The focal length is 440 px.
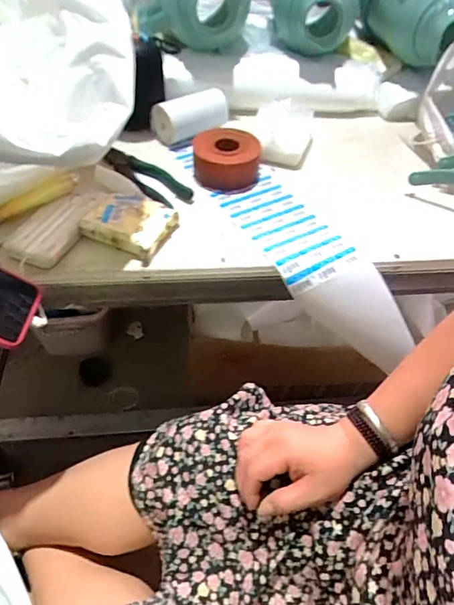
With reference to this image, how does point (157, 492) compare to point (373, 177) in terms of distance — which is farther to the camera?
point (373, 177)

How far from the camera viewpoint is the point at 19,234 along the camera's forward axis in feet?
1.775

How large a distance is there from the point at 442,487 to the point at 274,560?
0.262 m

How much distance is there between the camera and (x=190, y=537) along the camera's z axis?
47.6cm

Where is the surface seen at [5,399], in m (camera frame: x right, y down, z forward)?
(-0.509, 0.224, 1.008)

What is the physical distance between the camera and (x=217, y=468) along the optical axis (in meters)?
0.466

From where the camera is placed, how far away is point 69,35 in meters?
0.498

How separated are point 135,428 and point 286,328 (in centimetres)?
36.1

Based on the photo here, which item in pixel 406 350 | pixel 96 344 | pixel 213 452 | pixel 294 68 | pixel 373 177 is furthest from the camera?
pixel 96 344

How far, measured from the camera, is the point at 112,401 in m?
1.102

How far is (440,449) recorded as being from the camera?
0.806ft

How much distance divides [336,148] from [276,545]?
624 mm

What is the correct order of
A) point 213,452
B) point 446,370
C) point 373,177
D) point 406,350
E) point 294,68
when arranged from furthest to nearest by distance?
point 294,68, point 373,177, point 406,350, point 213,452, point 446,370

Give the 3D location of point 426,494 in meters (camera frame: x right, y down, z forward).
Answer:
(0.115, 0.111, 0.253)

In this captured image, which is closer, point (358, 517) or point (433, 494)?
point (433, 494)

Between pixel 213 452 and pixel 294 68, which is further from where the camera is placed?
pixel 294 68

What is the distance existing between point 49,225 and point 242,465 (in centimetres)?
36.7

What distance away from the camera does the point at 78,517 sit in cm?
57.3

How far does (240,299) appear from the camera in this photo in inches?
23.15

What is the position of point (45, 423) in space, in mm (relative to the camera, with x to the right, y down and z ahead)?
(-366, 245, 881)

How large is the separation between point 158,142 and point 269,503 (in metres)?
0.575

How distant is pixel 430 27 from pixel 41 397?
108.8 cm

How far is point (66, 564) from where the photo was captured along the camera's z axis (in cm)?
59.7
